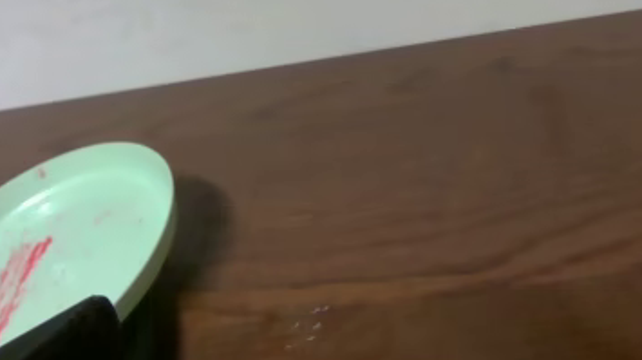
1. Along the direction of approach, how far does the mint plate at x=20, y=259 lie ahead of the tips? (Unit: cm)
22.8 cm
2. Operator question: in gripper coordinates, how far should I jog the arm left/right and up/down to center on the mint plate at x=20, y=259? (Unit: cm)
left by 24.0 cm, then down by 16.4 cm
